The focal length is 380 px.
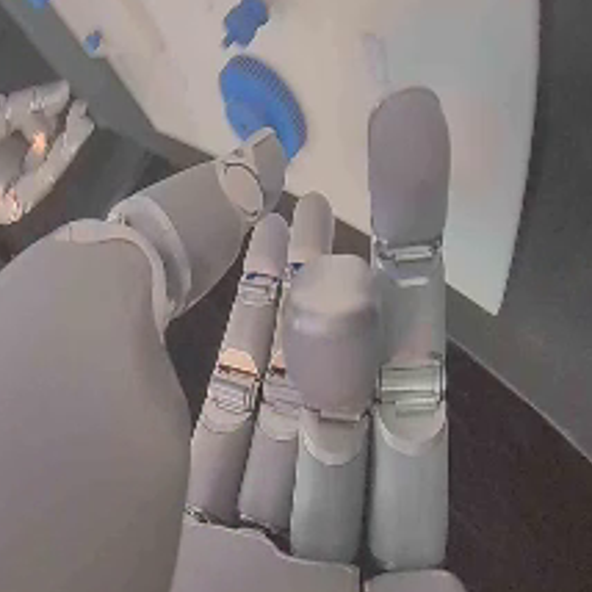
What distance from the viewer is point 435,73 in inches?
5.01

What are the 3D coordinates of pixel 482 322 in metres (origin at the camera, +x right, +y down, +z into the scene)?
(0.110, 0.011, 0.216)

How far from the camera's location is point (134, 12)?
20.4 centimetres

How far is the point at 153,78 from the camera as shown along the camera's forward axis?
27.2 cm

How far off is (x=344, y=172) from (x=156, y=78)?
0.568 feet

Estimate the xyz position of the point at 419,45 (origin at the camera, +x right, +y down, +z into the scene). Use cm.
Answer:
(4.7, -6.8, 12.3)

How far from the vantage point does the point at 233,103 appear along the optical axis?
18.3cm

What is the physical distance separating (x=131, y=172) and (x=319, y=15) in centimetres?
133.7

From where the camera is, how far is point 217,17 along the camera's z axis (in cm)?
17.4

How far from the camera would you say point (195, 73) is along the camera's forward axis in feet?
0.75

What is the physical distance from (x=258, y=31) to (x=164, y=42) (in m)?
0.10

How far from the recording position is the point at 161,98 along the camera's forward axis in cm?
29.1

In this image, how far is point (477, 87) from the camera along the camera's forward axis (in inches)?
4.74

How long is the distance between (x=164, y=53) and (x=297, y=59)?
0.12 meters

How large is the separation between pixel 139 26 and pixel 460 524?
2.347 ft

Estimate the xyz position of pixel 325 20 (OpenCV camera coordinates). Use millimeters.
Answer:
(17, -87, 140)

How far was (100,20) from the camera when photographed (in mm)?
235
